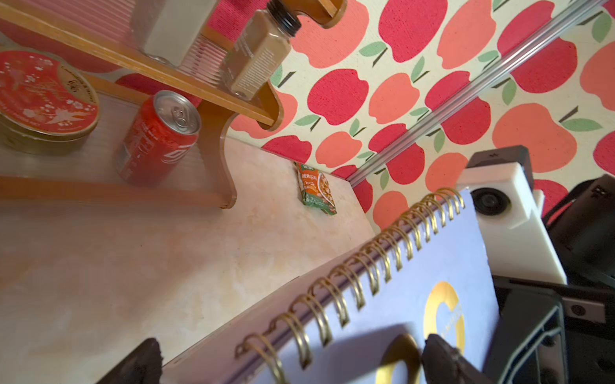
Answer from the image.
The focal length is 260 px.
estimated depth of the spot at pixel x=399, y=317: 8.8 centimetres.
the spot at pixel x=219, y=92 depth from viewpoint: 29.4 centimetres.
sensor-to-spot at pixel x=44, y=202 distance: 24.1 centimetres.
